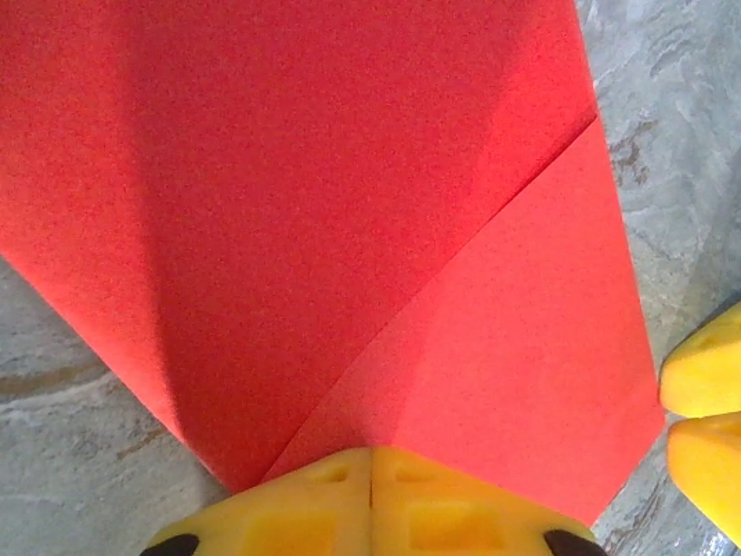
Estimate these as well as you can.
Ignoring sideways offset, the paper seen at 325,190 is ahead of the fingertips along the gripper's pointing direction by 0.6 cm.
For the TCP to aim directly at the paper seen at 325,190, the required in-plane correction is 0.6 cm to the left and 4.9 cm up.
